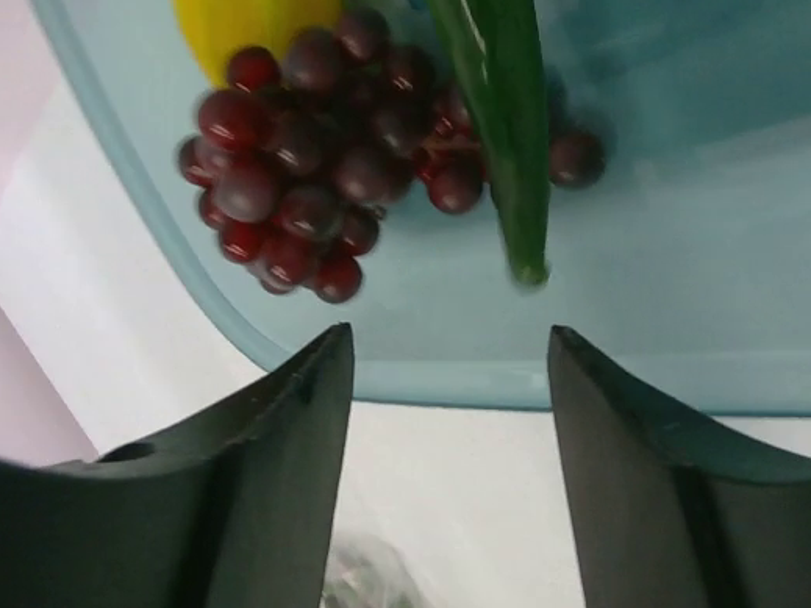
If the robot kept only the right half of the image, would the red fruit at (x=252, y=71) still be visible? No
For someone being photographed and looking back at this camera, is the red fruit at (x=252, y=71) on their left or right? Right
